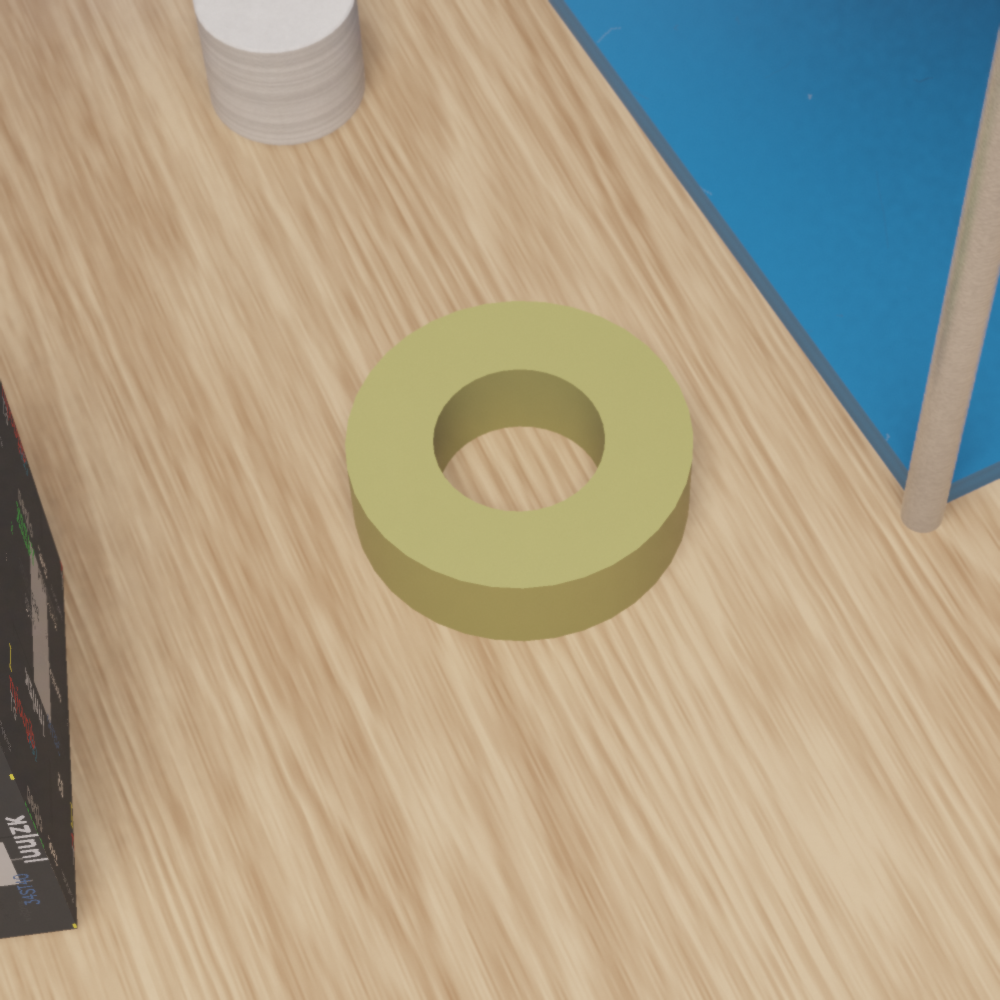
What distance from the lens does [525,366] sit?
468 millimetres

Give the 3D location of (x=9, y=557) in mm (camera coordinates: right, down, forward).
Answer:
(-80, 9, 402)

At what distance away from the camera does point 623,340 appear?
18.54 inches

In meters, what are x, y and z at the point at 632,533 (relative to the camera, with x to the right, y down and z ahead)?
(0.024, 0.006, 0.447)

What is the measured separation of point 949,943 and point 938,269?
0.141m

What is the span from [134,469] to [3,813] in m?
0.108

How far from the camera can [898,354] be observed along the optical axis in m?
0.482

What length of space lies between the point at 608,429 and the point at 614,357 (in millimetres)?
17

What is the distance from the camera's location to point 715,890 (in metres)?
0.429

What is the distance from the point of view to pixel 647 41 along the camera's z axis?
52.9 cm

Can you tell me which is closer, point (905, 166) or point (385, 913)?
point (385, 913)

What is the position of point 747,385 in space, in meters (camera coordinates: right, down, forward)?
(0.049, -0.023, 0.488)

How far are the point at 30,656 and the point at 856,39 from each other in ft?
0.753

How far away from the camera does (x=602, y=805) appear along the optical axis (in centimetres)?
43.9

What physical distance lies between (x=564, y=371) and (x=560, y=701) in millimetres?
63

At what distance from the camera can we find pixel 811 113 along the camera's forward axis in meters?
0.517

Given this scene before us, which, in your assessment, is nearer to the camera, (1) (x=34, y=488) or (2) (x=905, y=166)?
(1) (x=34, y=488)

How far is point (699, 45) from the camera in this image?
0.528m

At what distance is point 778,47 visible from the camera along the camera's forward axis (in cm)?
52.7

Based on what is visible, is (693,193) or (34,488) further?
(693,193)

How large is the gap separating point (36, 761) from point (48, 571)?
5.3 cm
